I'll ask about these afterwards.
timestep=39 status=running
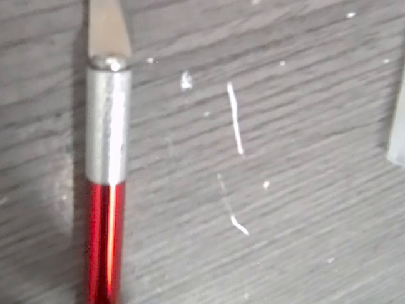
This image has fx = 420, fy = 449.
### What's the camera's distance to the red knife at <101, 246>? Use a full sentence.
The red knife at <101, 246> is at a depth of 80 mm.

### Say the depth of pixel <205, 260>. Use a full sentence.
In this image, the depth of pixel <205, 260> is roughly 105 mm.

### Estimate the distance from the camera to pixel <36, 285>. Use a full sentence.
The camera is separated from pixel <36, 285> by 81 mm.

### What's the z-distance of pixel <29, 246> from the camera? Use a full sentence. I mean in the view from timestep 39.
The camera sees pixel <29, 246> at a depth of 77 mm.

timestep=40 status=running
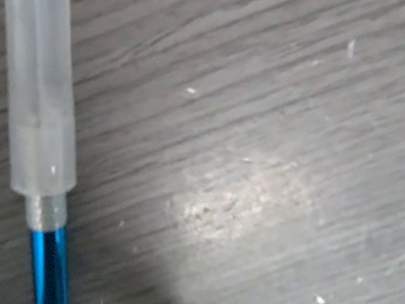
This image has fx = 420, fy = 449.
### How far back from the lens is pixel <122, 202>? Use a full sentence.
From where the picture was taken, pixel <122, 202> is about 89 mm away.

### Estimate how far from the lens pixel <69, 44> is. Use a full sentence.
In this image, the depth of pixel <69, 44> is roughly 71 mm.

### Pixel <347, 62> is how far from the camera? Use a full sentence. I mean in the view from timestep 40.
The photo places pixel <347, 62> at a depth of 95 mm.

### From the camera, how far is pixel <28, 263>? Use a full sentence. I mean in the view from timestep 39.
Pixel <28, 263> has a depth from the camera of 78 mm.

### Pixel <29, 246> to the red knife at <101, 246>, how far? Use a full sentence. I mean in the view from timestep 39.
As the crow flies, pixel <29, 246> to the red knife at <101, 246> is 14 mm.

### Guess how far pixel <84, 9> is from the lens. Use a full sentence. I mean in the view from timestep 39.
Pixel <84, 9> sits 67 mm from the camera.

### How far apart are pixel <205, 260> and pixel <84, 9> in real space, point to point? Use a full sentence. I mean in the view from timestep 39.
The distance from pixel <205, 260> to pixel <84, 9> is 63 mm.

